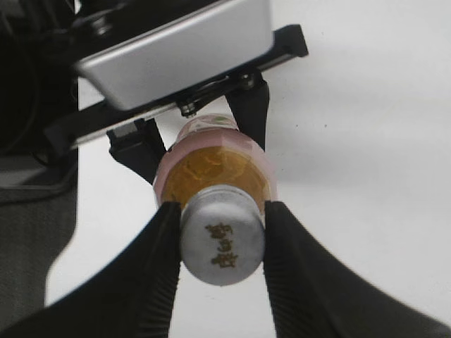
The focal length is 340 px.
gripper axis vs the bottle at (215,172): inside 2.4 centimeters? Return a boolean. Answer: True
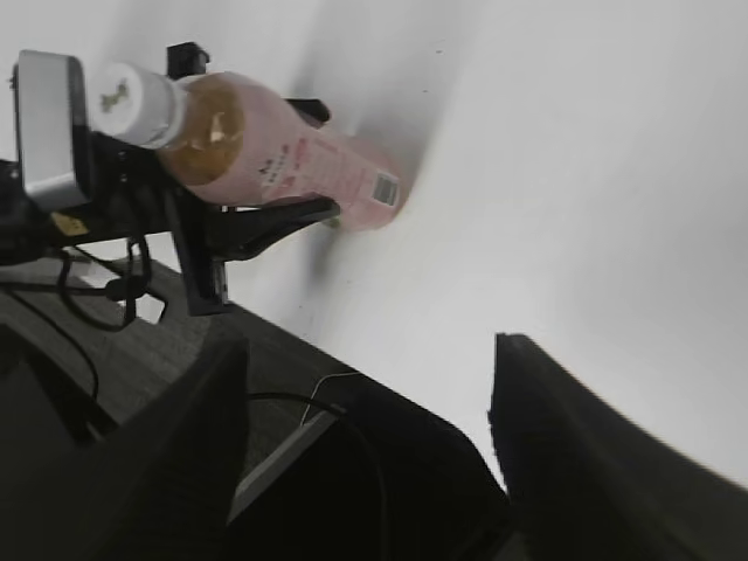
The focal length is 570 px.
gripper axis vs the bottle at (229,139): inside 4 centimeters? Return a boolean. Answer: False
